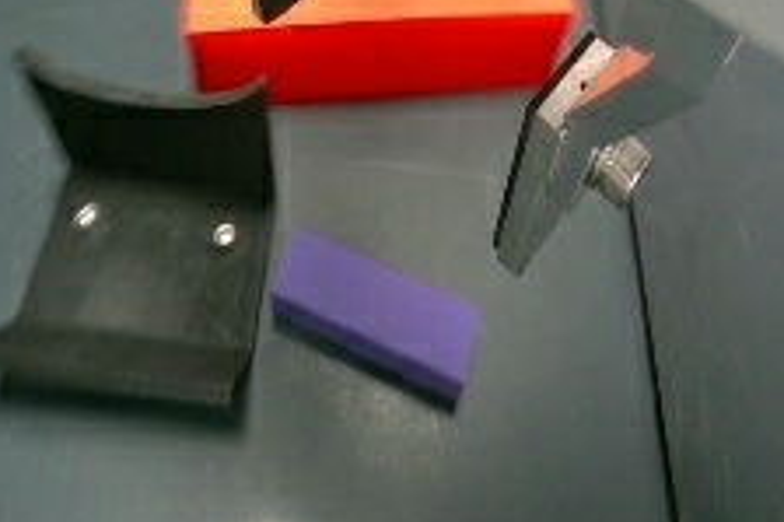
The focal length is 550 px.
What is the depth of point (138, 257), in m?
0.288
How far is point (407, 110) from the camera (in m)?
0.350
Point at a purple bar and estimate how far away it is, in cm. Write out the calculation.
Position in the image: (418, 331)
Endpoints: (281, 265), (467, 356)
Span in the image = sqrt((467 - 281)^2 + (356 - 265)^2) = 207 px
Physical span: about 9.7 cm
Distance = focal length * physical span / span in the image = 550 * 9.7 / 207 = 25.8 cm
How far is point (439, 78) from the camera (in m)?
0.348
